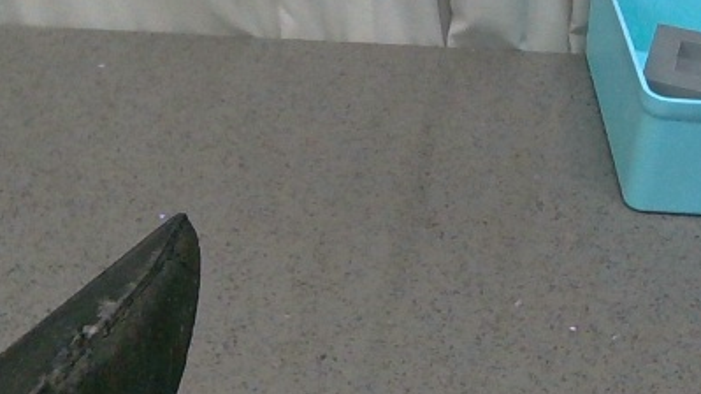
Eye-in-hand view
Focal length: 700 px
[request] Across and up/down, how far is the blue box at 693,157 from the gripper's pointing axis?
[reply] Shift 17.0 centimeters right and 19.1 centimeters down.
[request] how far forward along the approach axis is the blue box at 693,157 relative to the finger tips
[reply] I'd say 29.6 centimeters.
